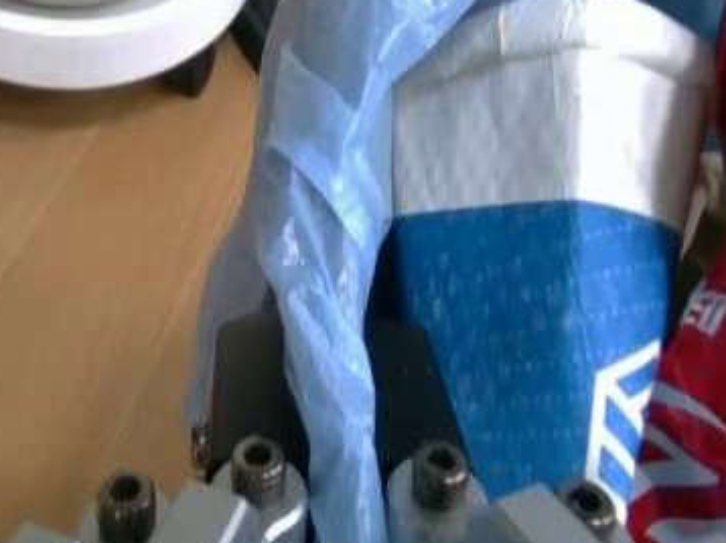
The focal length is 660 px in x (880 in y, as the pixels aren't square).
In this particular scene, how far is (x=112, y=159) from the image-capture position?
2.016ft

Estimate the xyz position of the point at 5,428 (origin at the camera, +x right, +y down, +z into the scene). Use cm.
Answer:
(-27.2, 9.0, 46.5)

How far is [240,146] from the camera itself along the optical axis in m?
0.67

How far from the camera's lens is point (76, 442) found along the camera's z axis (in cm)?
47.8

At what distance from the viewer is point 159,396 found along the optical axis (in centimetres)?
52.0

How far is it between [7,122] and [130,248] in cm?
16.5

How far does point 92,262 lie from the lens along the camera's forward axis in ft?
1.82

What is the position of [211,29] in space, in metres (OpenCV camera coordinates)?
(-0.144, -0.173, 0.618)

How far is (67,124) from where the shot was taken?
61.8 centimetres

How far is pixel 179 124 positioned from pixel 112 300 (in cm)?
17.8

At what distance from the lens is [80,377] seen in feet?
1.65

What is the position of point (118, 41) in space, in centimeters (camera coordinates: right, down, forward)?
(-21.2, -15.1, 55.3)

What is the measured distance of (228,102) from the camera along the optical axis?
0.69 m

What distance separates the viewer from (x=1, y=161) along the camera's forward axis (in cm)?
57.5
